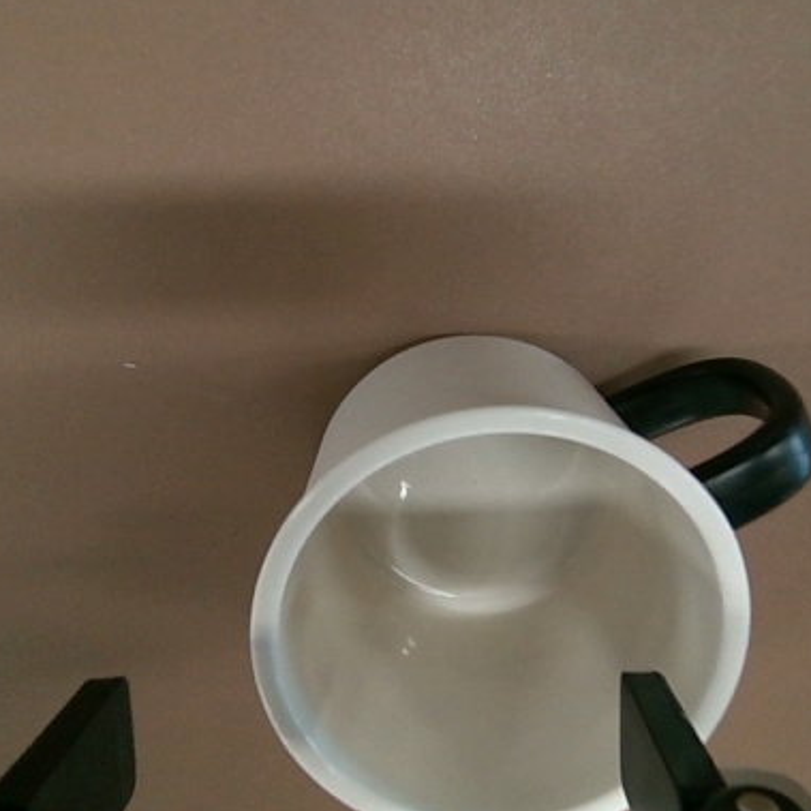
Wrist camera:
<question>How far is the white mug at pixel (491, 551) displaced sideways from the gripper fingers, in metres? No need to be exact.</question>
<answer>That's 0.03 m to the right.</answer>
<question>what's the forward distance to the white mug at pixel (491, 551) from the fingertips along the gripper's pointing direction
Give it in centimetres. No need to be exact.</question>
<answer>Estimated 8 cm.</answer>
